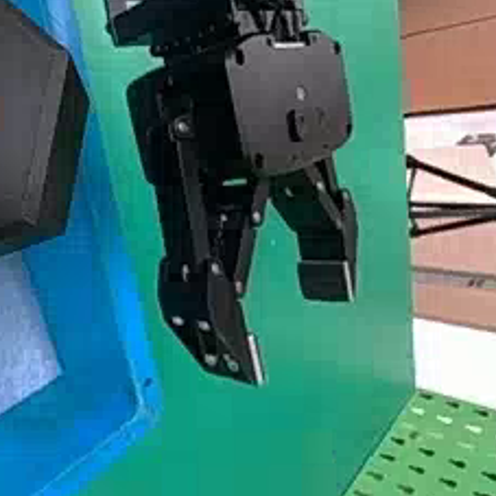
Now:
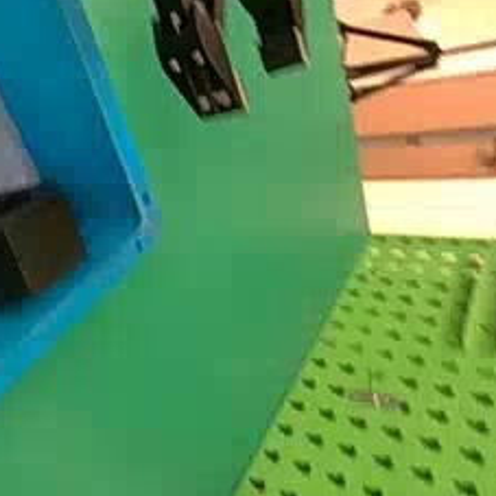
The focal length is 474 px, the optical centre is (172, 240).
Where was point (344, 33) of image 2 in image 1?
[413, 169]
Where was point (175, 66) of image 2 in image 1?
[178, 322]
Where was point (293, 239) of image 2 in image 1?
[326, 394]
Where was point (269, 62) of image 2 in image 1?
[306, 285]
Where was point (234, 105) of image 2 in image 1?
[241, 371]
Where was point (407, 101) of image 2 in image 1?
[475, 240]
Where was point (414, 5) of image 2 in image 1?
[492, 141]
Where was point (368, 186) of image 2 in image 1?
[421, 331]
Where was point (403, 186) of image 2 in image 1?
[460, 335]
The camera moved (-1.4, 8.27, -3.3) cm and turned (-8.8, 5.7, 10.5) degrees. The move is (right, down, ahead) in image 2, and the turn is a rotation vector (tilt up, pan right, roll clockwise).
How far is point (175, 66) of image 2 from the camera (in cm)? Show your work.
In image 1: (178, 322)
Lens distortion: small
With the camera's turn undone = (178, 322) rotated by (8.8, -5.7, -10.5) degrees = (139, 251)
Parallax in y = 251 - 66 = 185 px
Pixels from centre = 251 - 240 = 11 px
Depth = (focal length × move down - pixels from centre × move ahead) / parallax = (474 × 8.27 - 11 × (-3.3)) / 185 = (3919.98 - (-36.3)) / 185 = 3956.28 / 185 = 21.4 cm
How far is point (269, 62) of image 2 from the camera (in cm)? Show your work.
In image 1: (306, 285)
Lens distortion: small
With the camera's turn undone = (306, 285) rotated by (8.8, -5.7, -10.5) degrees = (256, 192)
Parallax in y = 192 - 62 = 130 px
Pixels from centre = 192 - 240 = -48 px
Depth = (focal length × move down - pixels from centre × move ahead) / parallax = (474 × 8.27 - (-48) × (-3.3)) / 130 = (3919.98 - 158.4) / 130 = 3761.58 / 130 = 28.9 cm
